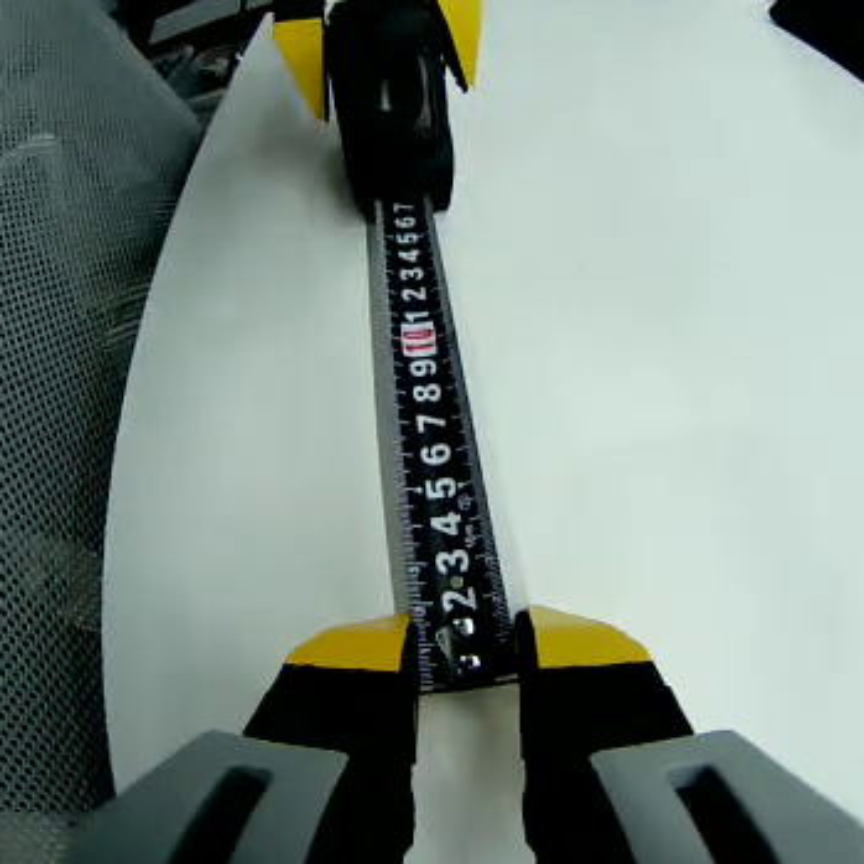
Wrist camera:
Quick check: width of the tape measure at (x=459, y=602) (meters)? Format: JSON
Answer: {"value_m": 0.025}
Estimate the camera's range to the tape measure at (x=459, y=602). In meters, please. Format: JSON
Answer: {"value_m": 0.121}
